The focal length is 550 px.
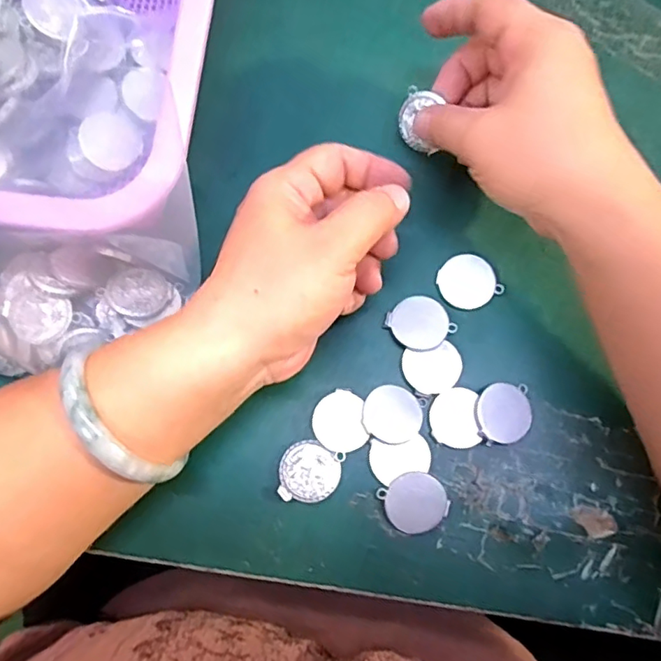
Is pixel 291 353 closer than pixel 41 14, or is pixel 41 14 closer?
pixel 291 353

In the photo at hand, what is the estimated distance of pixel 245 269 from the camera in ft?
0.698

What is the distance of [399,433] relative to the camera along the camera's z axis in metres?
0.270

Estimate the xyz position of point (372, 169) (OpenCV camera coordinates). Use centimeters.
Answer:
(2.0, -7.5, 25.7)

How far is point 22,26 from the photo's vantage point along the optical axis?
0.851 feet

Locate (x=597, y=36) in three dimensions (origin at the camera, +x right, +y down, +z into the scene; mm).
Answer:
(158, -174, 324)

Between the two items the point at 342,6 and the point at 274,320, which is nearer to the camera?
the point at 274,320

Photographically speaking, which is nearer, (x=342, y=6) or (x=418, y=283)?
(x=418, y=283)

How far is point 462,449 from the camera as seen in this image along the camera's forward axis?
10.72 inches

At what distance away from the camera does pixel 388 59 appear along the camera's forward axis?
12.73 inches

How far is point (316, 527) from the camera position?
10.47 inches

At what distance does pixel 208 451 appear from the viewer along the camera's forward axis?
0.272 metres

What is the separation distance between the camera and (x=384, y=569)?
10.37 inches

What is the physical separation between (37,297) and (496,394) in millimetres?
229

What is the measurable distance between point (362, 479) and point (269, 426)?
2.11 inches

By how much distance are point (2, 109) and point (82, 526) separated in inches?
7.44

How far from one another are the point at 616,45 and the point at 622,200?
0.578ft

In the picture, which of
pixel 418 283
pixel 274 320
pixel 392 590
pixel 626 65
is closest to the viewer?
pixel 274 320

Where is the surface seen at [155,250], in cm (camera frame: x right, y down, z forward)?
(-8.8, -4.0, 27.7)

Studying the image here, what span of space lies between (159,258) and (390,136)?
0.147m

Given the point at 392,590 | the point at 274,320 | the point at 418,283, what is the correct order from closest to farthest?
the point at 274,320 → the point at 392,590 → the point at 418,283

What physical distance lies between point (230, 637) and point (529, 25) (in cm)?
27.2

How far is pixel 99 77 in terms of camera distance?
0.281 m
